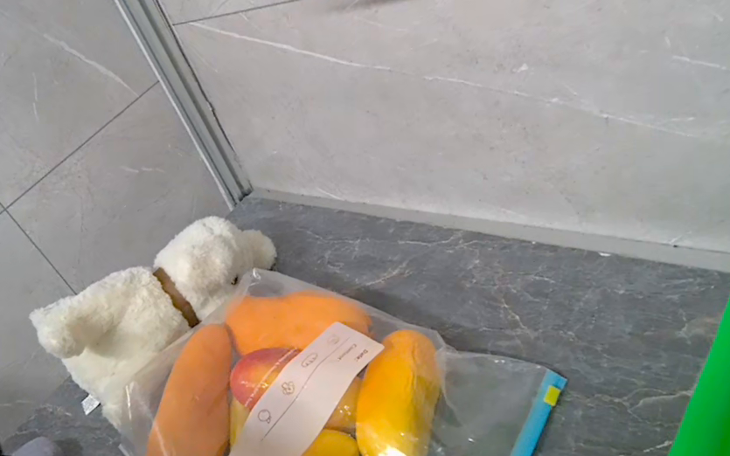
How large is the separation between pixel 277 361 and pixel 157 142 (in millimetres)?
491

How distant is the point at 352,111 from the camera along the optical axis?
2.202ft

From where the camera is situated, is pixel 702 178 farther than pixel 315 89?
No

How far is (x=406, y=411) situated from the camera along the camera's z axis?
0.407 metres

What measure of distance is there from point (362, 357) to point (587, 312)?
0.606 feet

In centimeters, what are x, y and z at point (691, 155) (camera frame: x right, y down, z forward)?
(23.6, -4.4, 46.6)

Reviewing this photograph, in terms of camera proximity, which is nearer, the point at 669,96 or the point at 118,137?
the point at 669,96

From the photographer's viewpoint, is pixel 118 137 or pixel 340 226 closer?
pixel 340 226

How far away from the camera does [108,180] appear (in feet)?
2.569

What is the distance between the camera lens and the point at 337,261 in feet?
2.154

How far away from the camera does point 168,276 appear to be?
0.604m

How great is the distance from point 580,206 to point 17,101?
0.634 m

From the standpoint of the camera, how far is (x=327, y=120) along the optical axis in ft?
2.329

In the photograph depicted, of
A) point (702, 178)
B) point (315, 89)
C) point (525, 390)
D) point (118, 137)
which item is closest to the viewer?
point (525, 390)

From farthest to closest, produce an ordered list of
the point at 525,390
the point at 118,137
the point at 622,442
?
the point at 118,137 > the point at 525,390 > the point at 622,442

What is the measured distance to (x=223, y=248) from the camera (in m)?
0.604

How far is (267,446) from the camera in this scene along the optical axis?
397mm

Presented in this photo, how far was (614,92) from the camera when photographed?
0.474 metres

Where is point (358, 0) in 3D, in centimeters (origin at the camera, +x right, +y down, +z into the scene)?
(-0.9, -18.9, 57.7)

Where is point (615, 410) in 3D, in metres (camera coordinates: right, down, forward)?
(0.170, 0.118, 0.405)

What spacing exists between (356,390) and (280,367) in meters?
0.063

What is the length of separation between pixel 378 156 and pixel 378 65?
10.9cm

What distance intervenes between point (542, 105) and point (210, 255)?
1.092 ft
